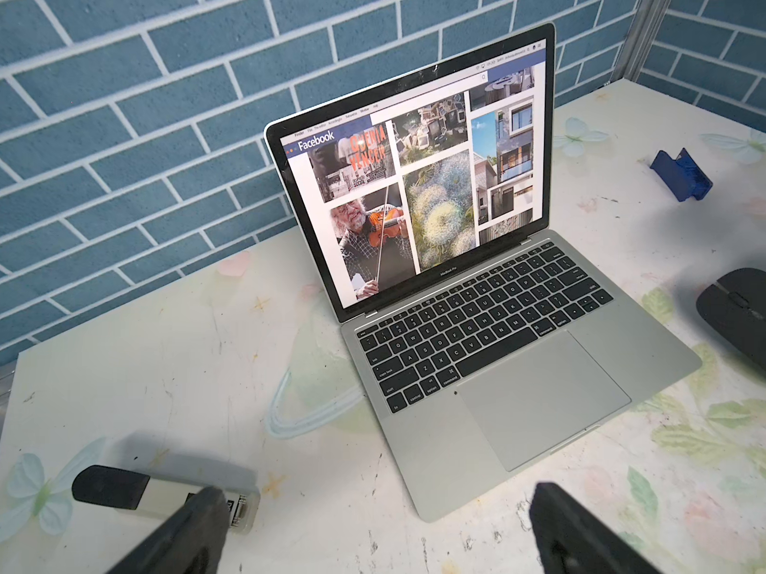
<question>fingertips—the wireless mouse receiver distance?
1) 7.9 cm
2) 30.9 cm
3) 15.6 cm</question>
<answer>2</answer>
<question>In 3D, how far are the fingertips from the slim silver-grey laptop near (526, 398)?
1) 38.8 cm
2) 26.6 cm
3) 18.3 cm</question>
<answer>2</answer>
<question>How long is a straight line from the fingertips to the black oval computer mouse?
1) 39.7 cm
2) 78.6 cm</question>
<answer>1</answer>
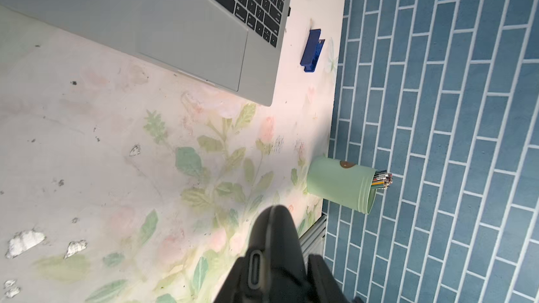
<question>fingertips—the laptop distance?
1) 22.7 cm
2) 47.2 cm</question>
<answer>1</answer>
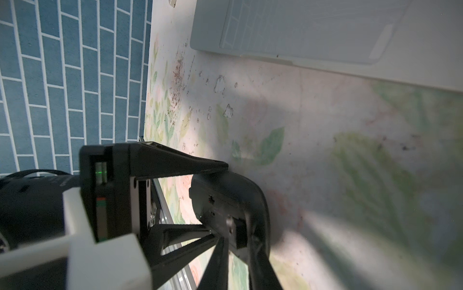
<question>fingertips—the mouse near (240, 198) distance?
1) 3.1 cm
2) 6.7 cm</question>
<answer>1</answer>
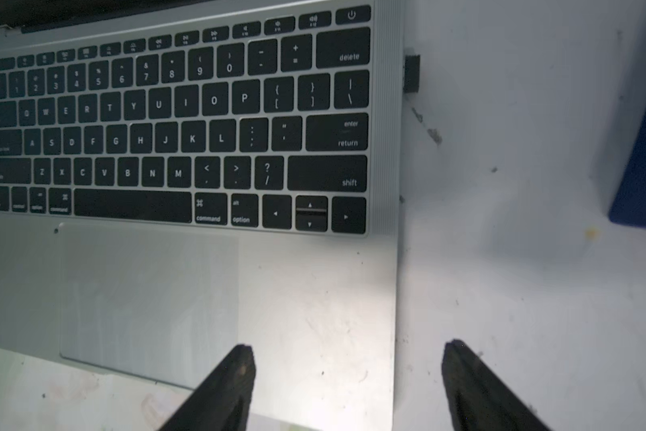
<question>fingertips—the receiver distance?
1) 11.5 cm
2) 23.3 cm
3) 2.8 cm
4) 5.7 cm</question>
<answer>1</answer>
